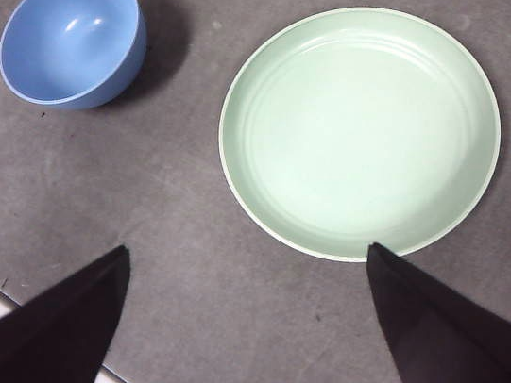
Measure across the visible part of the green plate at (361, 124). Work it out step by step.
True size ≈ 20.0 cm
Opposite edges: (221, 157), (497, 109)
Apparent size = sqrt((497 - 221)^2 + (157 - 109)^2) = 280 px
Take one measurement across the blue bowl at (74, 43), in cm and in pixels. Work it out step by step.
True size ≈ 13.2 cm
Opposite edges: (2, 38), (145, 38)
Apparent size = 145 - 2 = 143 px
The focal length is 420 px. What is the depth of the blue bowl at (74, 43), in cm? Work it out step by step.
Distance from the camera = focal length * true size / apparent size = 420 * 13.2 / 143 = 38.8 cm
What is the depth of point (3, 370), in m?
0.069
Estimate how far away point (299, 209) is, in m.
0.326
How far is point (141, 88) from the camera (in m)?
0.401
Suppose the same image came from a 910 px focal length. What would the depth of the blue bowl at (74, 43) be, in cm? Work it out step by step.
Distance from the camera = focal length * true size / apparent size = 910 * 13.2 / 143 = 84.0 cm
